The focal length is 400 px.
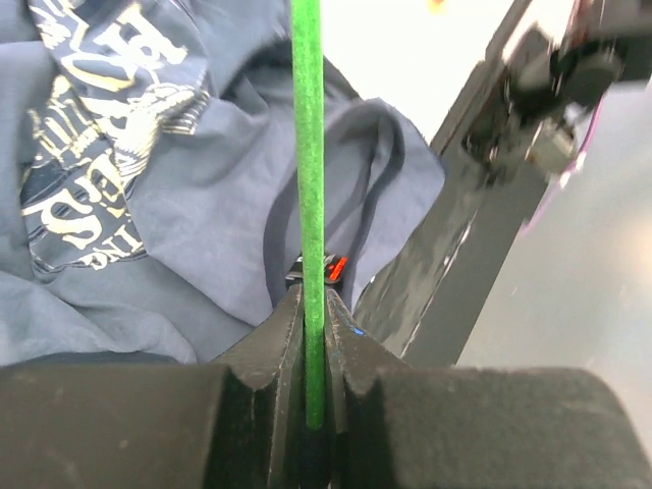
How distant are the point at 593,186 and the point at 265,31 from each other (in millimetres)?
426

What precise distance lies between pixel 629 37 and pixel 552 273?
0.233m

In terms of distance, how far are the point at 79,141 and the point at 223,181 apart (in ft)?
0.337

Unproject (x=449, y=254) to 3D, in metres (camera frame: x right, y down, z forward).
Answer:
(0.129, 0.006, 0.391)

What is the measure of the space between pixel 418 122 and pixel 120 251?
0.293 m

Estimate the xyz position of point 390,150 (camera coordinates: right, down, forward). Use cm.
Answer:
(6.2, -8.4, 34.3)

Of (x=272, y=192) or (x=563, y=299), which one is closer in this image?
(x=272, y=192)

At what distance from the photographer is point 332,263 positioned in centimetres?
32.8

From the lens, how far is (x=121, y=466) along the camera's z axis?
3.0 cm

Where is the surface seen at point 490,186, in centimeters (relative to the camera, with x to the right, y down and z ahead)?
(18.2, -6.5, 41.9)

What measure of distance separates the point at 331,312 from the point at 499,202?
365mm

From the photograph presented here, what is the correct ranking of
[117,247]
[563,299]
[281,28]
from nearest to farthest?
[117,247], [281,28], [563,299]

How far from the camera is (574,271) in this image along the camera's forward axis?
0.450 m

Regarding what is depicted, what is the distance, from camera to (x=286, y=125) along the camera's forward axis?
0.336m

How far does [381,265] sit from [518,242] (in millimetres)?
179

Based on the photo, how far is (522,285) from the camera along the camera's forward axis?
42.0 centimetres

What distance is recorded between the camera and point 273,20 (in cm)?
29.2

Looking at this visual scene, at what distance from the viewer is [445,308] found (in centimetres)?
38.1

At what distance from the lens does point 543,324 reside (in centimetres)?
42.4

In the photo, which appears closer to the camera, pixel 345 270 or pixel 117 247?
pixel 117 247

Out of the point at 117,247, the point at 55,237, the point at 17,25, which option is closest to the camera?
the point at 17,25

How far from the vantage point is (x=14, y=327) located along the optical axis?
0.746ft

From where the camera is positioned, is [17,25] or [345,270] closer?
[17,25]
